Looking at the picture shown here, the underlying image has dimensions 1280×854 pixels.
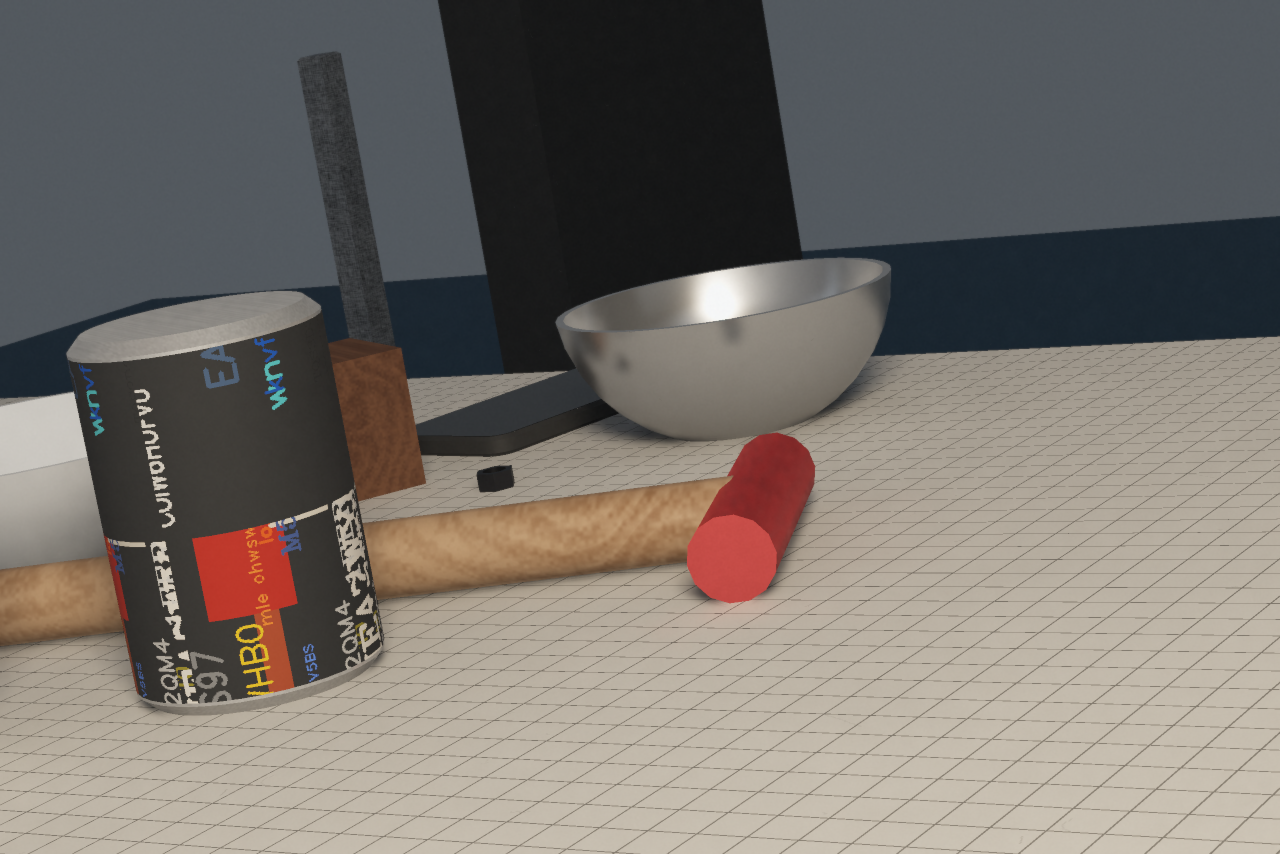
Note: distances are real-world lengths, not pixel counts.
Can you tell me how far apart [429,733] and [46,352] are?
19.759 feet

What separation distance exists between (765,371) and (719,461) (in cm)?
3.7

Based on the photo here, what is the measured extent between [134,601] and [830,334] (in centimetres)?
32.4

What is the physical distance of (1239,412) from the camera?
986mm

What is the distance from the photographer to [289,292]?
850 mm

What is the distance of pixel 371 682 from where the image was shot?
0.831 meters

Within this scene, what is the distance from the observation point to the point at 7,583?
93.8 centimetres

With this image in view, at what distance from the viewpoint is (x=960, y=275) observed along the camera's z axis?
18.134ft

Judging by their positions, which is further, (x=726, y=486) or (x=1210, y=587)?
(x=726, y=486)

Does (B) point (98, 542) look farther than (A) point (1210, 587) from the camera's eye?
Yes

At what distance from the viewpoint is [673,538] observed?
2.933 ft

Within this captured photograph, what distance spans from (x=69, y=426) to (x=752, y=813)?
1.757ft

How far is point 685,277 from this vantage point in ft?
3.811

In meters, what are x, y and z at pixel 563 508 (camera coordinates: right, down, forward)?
(-0.024, 0.025, 0.904)

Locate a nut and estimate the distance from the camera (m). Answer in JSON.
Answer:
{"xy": [495, 478], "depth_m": 1.062}

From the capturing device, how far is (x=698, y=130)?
11.812ft

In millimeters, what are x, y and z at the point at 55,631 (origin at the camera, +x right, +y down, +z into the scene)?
(-189, 66, 937)

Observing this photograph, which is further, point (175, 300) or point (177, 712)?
point (175, 300)

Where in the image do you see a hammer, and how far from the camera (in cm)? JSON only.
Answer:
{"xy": [510, 544], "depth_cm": 90.3}
